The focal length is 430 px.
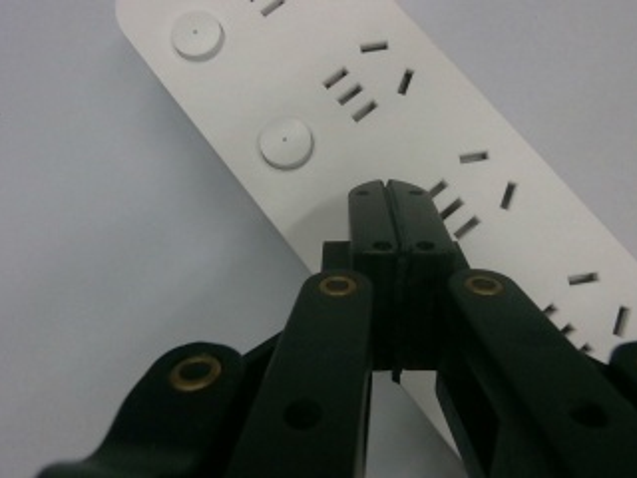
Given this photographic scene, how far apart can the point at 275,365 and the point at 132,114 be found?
0.132 meters

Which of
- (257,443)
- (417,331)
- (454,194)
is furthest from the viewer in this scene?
(454,194)

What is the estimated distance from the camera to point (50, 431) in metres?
0.143

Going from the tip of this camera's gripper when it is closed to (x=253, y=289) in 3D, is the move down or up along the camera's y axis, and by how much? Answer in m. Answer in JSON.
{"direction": "down", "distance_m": 0.021}

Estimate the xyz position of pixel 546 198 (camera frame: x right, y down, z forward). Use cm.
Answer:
(6.0, -1.1, 10.9)

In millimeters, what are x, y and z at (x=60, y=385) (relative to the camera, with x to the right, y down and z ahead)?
(-83, 47, 146)

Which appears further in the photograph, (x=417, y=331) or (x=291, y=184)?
(x=291, y=184)

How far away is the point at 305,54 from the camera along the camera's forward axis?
12.3cm

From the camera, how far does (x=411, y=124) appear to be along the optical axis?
0.116 meters

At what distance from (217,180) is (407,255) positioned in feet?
0.304

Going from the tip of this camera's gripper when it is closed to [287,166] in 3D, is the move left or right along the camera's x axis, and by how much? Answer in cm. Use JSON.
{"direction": "left", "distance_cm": 2.2}

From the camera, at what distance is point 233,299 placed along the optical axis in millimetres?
145

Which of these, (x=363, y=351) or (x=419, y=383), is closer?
(x=363, y=351)

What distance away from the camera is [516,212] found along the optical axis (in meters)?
0.110

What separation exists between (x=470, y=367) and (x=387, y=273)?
2.2 cm

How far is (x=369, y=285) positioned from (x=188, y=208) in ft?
0.313

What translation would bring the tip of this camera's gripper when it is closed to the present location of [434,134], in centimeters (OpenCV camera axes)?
(1.8, -2.4, 0.8)

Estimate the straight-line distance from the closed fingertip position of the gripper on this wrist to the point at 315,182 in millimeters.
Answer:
20

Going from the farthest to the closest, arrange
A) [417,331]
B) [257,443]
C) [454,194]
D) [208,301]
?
[208,301] > [454,194] > [417,331] > [257,443]

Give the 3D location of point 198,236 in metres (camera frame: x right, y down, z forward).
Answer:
(-0.040, -0.001, 0.150)

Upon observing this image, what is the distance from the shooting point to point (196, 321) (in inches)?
5.70

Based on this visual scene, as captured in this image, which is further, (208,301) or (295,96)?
(208,301)

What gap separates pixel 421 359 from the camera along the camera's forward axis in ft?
0.272

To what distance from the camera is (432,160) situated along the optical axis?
0.114m

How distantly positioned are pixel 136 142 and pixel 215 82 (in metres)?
0.049

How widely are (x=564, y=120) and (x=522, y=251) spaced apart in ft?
0.217

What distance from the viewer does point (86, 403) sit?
0.472ft
